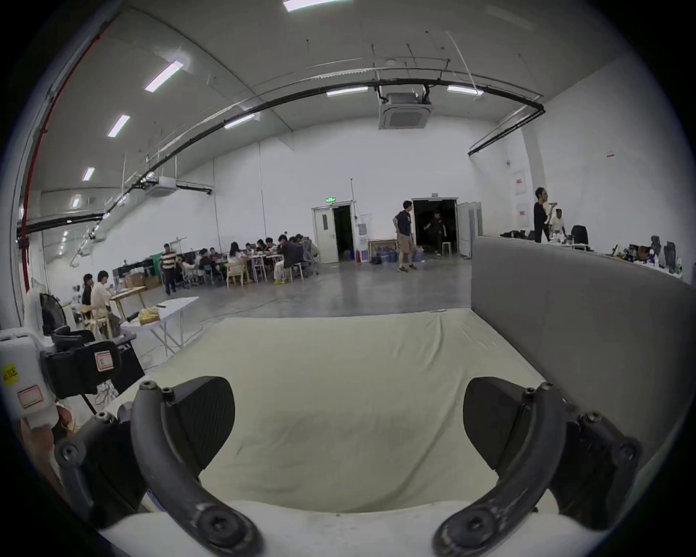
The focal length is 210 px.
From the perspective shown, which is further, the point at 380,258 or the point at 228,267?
the point at 380,258

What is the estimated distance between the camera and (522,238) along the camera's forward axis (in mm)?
3930

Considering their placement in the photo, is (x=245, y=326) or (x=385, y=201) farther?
(x=385, y=201)

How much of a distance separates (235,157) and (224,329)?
27.821 ft

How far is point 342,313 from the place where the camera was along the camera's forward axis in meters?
2.891

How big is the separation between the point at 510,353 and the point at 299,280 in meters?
4.915

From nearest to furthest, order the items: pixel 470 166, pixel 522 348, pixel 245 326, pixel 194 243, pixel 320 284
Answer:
pixel 522 348 < pixel 245 326 < pixel 320 284 < pixel 470 166 < pixel 194 243

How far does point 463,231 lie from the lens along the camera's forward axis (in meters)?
6.044

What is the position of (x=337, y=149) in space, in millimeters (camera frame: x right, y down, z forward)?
(-371, -4524, 6319)

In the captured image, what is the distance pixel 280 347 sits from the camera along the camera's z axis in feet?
3.571

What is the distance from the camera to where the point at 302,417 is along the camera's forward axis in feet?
1.965

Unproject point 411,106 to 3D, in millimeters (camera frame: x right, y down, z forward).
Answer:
(1121, -3053, 2693)

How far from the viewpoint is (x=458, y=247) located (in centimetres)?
658.6

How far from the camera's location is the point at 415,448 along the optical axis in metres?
0.434

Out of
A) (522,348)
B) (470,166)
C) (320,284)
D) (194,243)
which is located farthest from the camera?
(194,243)

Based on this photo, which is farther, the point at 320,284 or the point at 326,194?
the point at 326,194

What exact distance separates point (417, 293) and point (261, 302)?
110.61 inches

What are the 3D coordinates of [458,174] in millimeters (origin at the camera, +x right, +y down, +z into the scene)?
(3909, -3682, 5993)

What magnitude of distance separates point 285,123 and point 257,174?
88.91 inches

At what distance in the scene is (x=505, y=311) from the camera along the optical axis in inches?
33.73

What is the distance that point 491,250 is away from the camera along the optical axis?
977 mm

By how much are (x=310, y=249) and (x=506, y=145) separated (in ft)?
27.172

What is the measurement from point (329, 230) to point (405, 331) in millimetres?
6420
